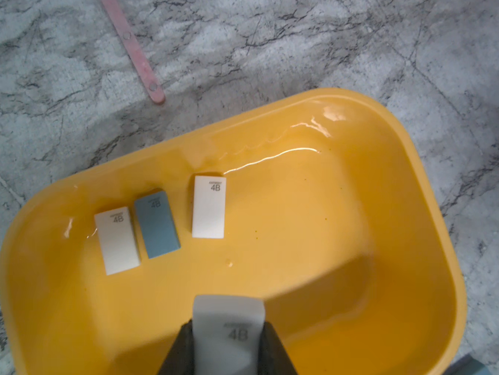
> Which direction must the blue-grey eraser at (153,212) be moved, horizontally, to be centred in the photograph? Format: JSON
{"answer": "right"}
> Is the blue-grey eraser at (153,212) too wide for the robot's fingers, which open to 5.5 centimetres? Format: JSON
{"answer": false}
> In this gripper camera view, is the white eraser at (210,186) too wide to fit between fingers that open to 1.1 centimetres? Format: JSON
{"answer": true}
> Along the camera's axes, how far is it from the white eraser at (210,186) to the blue-grey eraser at (153,212) in each of left/right, up/down and forward/back? [cm] No need to be exact. Positive means right and down and forward. Format: JSON
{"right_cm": -4, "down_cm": 2, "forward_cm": 0}
